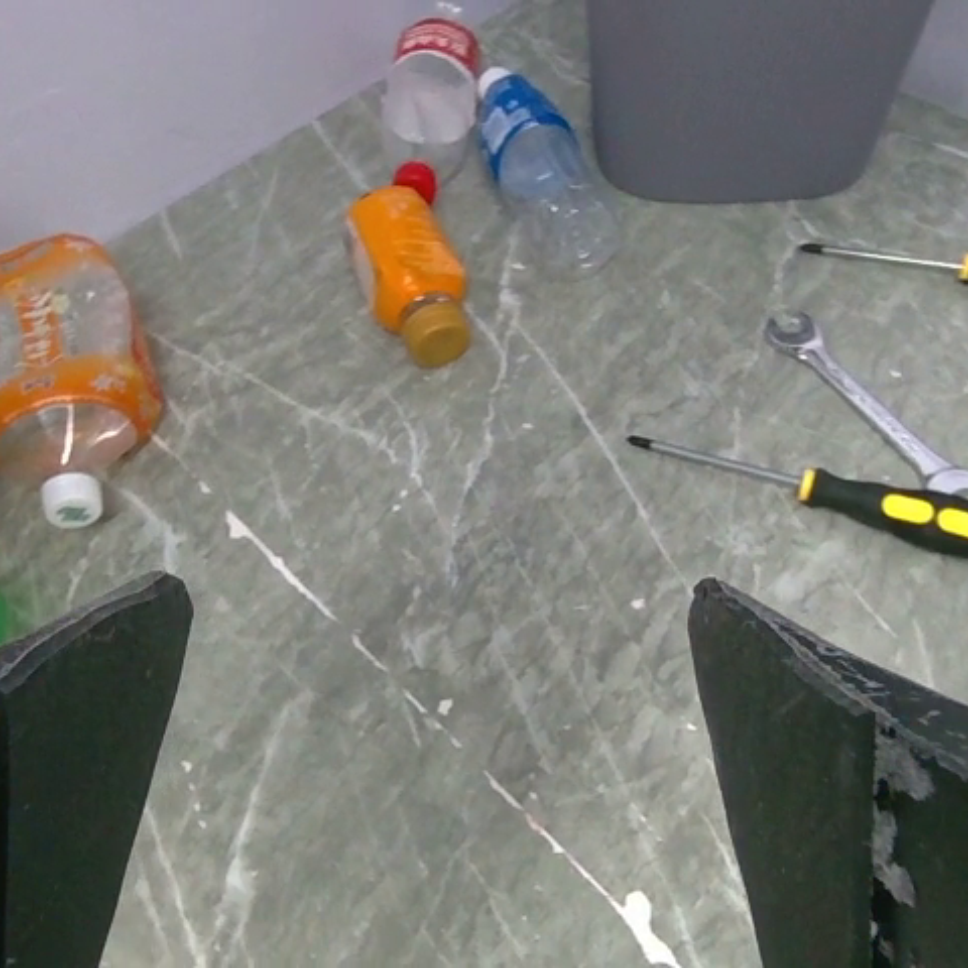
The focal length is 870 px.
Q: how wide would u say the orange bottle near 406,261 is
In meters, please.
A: About 0.061 meters, judging by the image.
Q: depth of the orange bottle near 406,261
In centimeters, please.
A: It's roughly 53.7 centimeters from the lens.
